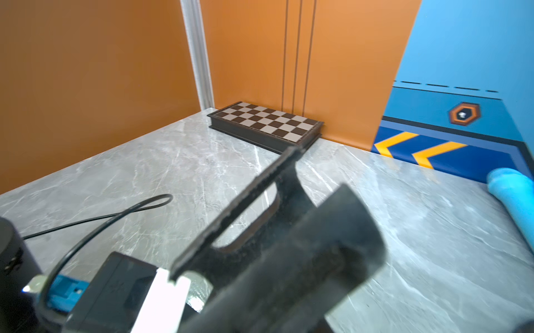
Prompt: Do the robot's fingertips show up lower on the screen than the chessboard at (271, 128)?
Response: yes

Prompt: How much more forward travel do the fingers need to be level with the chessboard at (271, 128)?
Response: 16.4 inches

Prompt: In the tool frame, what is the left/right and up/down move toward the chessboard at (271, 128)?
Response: right: 0.9 inches / down: 2.3 inches

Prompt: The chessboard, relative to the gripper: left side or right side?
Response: right

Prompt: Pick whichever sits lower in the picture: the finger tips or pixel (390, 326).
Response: pixel (390, 326)

